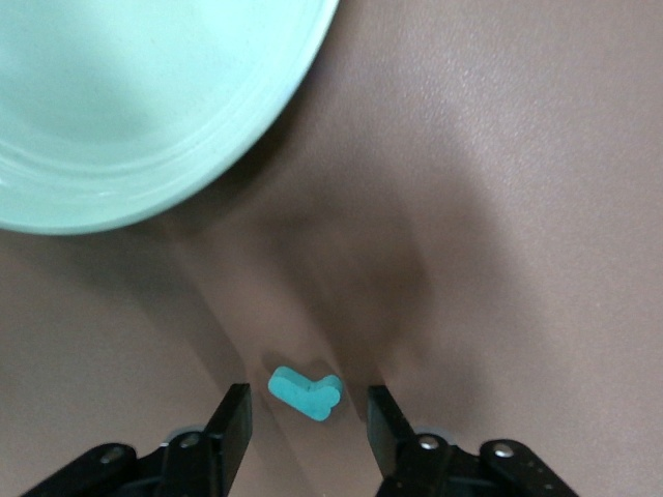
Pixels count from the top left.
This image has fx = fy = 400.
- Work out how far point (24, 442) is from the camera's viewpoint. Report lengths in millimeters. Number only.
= 185
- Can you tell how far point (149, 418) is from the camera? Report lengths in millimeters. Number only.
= 170
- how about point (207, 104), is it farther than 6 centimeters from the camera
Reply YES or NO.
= YES
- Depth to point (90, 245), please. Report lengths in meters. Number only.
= 0.156
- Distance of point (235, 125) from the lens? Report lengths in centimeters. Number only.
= 12.0
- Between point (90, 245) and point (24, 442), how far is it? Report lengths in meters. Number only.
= 0.107
